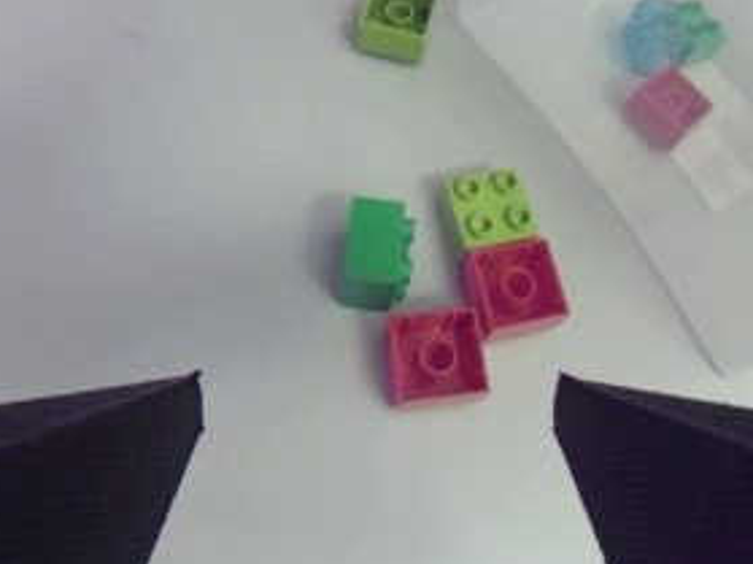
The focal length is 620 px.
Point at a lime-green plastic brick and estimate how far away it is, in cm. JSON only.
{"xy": [398, 17], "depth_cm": 28.3}
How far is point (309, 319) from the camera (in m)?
0.232
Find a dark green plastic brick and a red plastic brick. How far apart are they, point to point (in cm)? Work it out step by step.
Dark green plastic brick: at (376, 246), depth ≈ 21.3 cm
Red plastic brick: at (435, 352), depth ≈ 21.4 cm
Gap in the image plane ≈ 4.3 cm
Depth gap = 21.4 − 21.3 = 0.1 cm
Straight-line distance = √(gap in the image plane² + depth gap²) = √(4.3² + 0.1²) = 4.3 cm
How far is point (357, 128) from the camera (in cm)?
27.0
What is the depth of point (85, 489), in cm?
6.6
